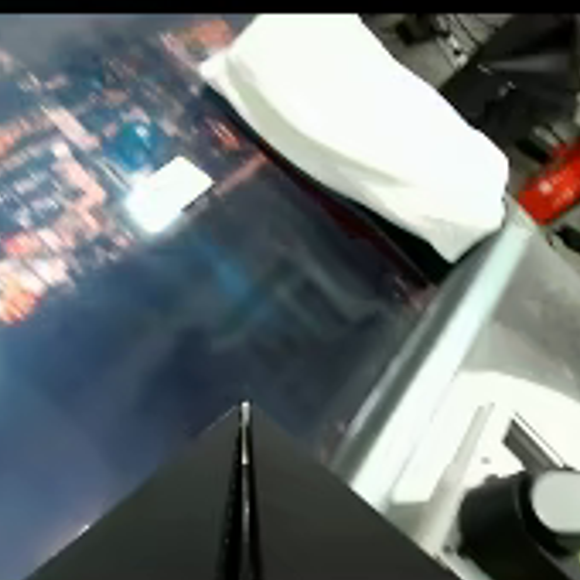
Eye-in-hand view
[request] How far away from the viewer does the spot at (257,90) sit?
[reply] 88.5 cm
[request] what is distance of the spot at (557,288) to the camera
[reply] 114.8 cm
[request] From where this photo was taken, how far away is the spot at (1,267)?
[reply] 64.4 cm
